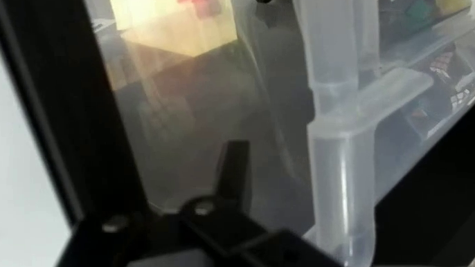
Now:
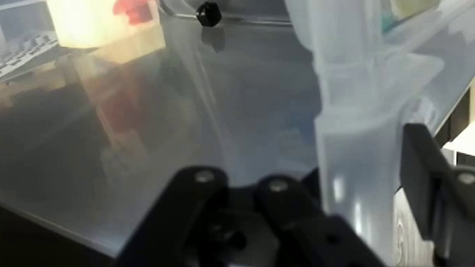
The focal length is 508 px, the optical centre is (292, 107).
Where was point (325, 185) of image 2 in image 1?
moved
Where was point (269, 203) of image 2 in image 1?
on the gripper
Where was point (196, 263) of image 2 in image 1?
on the gripper
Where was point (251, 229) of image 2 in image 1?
on the gripper
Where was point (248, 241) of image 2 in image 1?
on the gripper
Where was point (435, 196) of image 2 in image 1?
on the gripper
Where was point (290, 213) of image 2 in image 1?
on the gripper
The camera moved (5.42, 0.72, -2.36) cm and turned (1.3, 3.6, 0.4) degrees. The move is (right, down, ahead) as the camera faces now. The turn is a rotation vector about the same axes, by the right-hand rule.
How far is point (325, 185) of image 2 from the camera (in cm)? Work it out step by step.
In image 1: it moved, so can't triangulate
Estimated depth: about 14.9 cm
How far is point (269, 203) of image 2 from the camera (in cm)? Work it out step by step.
In image 1: it moves with the camera, so can't triangulate
Estimated depth: about 11.5 cm
